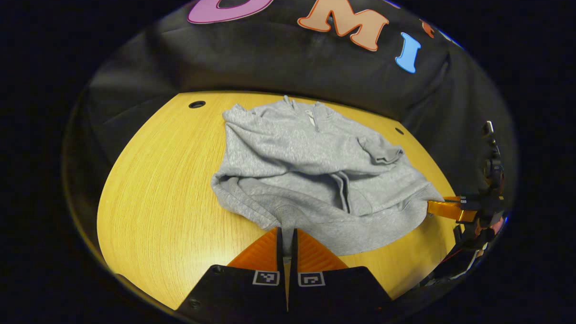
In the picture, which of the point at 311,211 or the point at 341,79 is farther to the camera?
the point at 341,79

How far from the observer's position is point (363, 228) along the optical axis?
0.18 meters

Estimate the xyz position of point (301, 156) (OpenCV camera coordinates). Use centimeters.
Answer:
(1.9, -0.9, 22.0)

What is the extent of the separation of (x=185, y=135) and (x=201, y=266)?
293 mm

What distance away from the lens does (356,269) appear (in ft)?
0.20

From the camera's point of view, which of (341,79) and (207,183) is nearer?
(207,183)

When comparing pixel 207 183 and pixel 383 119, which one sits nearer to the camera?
pixel 207 183

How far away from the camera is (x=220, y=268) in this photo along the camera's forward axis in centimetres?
6.3

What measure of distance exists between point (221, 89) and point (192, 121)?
218mm

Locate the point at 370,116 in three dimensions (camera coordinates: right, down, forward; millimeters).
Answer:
(354, -226, 566)

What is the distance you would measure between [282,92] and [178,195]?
1.601ft

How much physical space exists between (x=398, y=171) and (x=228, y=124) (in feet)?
1.20

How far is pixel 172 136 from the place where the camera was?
0.27 metres

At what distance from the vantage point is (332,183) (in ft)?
0.77

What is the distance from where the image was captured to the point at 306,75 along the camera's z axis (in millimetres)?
442

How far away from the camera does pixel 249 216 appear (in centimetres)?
15.7

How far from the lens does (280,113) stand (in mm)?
365
